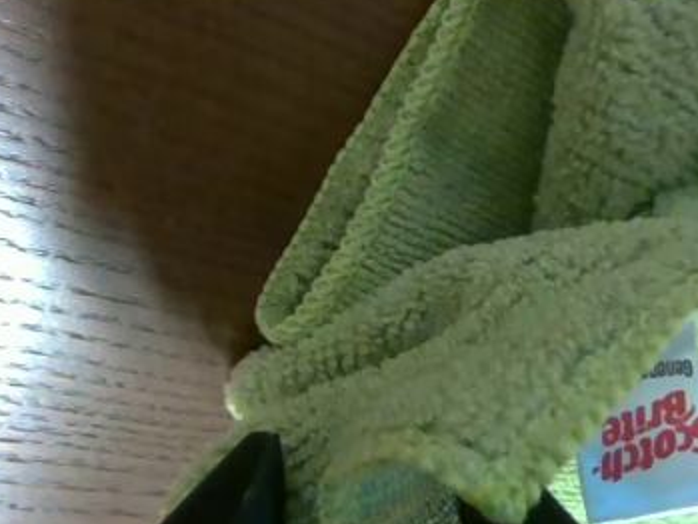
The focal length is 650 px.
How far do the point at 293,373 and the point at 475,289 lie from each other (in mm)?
36

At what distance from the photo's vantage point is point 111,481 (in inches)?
5.23

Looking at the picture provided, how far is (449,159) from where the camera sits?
114mm

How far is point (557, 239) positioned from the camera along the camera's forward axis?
98 millimetres

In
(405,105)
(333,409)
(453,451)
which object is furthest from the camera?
(405,105)

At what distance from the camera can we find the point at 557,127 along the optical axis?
10.9 cm

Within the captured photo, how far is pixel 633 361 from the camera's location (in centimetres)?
7.2

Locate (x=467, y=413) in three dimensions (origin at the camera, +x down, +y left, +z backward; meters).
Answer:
(0.016, -0.013, -0.072)

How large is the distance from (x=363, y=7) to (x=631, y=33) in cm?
4.3

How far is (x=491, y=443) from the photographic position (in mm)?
67

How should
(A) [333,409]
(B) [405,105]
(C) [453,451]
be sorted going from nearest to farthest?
1. (C) [453,451]
2. (A) [333,409]
3. (B) [405,105]

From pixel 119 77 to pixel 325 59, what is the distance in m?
0.034

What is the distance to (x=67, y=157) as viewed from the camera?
0.105m

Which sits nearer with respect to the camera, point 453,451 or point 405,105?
point 453,451

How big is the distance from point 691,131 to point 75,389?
0.119 meters

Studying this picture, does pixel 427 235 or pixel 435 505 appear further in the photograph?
pixel 427 235

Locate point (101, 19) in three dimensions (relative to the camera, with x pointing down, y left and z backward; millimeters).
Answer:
(-37, 38, -98)

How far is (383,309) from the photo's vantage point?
10.8 centimetres

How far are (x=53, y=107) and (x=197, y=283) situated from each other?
0.127 feet

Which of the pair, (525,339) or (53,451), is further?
(53,451)

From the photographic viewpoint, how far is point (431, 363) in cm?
8.6

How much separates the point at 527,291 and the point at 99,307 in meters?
0.075

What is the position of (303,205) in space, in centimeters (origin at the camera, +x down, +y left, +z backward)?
(-1.1, 0.8, -12.1)
